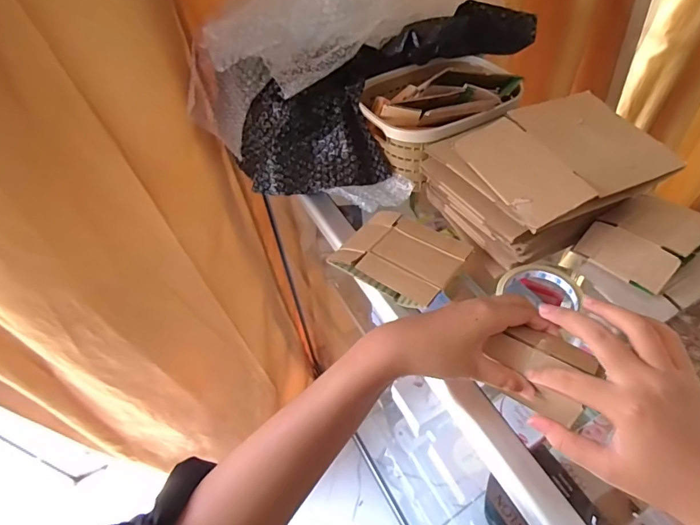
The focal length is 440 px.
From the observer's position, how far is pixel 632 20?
0.767 m

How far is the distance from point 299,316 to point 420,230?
78.4 centimetres

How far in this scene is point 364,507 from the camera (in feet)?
4.199

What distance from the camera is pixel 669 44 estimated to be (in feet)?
2.961

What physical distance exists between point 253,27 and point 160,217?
321mm

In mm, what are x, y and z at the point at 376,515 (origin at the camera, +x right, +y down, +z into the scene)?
(81, 729, 1268)

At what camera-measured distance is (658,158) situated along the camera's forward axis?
0.428 metres

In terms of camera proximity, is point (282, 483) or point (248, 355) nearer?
point (282, 483)

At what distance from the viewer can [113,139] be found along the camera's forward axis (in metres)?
0.639

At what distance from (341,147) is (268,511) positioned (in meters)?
0.418

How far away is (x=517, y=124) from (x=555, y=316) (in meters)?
0.267

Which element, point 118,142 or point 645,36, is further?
point 645,36

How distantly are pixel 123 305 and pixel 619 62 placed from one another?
1016mm

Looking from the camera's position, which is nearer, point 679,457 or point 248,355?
point 679,457

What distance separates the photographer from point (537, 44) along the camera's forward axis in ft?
2.765

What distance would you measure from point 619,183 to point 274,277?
814 millimetres

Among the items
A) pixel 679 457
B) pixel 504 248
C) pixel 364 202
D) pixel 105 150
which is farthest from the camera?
pixel 105 150

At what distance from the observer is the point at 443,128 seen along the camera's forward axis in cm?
52.4

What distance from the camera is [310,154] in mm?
598

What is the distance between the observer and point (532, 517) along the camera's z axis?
34.7cm

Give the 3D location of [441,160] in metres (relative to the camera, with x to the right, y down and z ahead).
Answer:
(0.107, -0.118, 0.494)

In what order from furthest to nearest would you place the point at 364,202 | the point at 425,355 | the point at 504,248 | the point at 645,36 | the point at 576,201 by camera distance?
1. the point at 645,36
2. the point at 364,202
3. the point at 504,248
4. the point at 576,201
5. the point at 425,355

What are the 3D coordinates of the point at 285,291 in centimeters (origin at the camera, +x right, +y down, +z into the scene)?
(-16.0, 7.4, 116.4)
